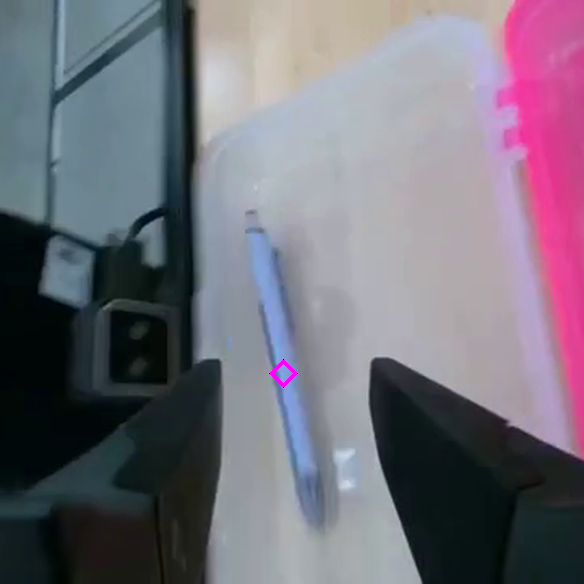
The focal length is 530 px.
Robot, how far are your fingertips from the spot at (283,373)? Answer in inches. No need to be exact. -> about 5 in
